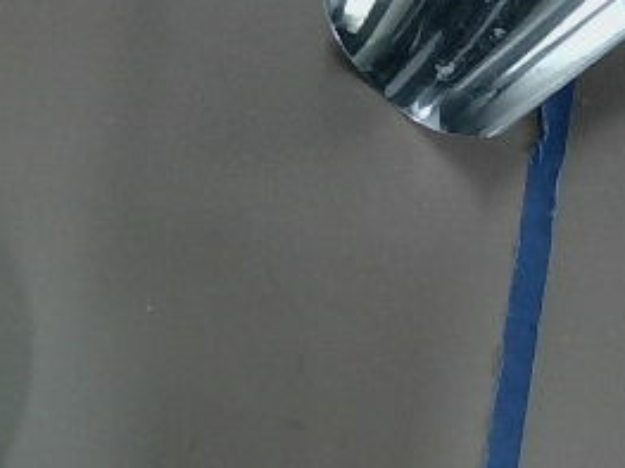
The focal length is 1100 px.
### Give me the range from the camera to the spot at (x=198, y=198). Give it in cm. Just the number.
33.7

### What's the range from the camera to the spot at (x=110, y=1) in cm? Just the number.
34.1

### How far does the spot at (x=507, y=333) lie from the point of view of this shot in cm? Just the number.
32.0

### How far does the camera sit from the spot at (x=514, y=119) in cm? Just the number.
29.9

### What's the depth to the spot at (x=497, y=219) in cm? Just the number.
31.9

